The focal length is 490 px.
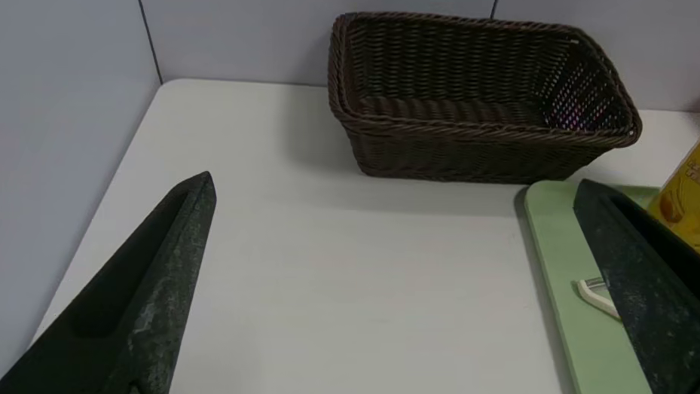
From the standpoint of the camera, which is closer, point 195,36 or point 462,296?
point 462,296

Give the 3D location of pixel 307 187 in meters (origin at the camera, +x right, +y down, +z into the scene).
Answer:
(-0.045, -0.009, 0.517)

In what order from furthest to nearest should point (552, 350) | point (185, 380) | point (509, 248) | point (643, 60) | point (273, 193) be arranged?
point (643, 60)
point (273, 193)
point (509, 248)
point (552, 350)
point (185, 380)

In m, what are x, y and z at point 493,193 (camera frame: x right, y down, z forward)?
(0.156, -0.004, 0.523)

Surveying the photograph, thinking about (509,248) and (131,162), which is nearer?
(509,248)

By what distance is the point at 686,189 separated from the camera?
1.404 feet

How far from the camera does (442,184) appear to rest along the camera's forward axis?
1.737ft

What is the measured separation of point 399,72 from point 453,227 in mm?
214

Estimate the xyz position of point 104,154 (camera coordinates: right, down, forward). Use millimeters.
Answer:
(-250, -44, 496)

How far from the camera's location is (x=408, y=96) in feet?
2.011

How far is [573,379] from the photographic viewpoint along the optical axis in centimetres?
37.2

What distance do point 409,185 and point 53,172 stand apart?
33.3 centimetres

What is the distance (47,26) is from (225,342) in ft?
0.942

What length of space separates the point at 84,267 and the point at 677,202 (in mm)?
542

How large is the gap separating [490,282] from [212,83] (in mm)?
432

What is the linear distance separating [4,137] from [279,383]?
265mm

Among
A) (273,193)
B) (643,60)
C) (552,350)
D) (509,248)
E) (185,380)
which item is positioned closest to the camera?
(185,380)

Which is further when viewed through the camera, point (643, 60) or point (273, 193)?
point (643, 60)

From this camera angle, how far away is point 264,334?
0.397 metres

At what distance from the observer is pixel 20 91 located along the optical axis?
0.357m

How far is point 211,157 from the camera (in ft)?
1.777

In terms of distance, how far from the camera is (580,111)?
529 mm

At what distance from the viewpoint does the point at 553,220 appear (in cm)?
49.5
